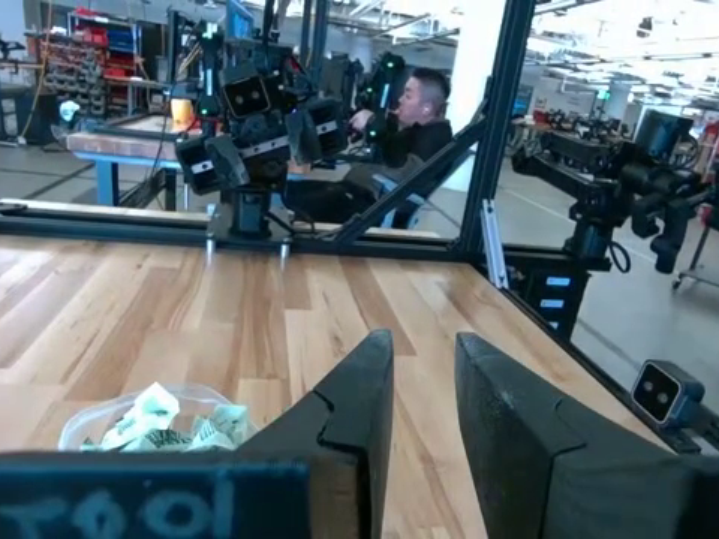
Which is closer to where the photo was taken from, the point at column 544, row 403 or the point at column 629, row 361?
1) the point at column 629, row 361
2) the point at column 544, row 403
2)
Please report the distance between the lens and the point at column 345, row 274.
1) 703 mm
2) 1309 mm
1)
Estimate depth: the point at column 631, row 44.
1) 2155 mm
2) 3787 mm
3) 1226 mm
2)
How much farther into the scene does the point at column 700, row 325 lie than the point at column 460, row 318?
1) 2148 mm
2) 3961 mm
1)
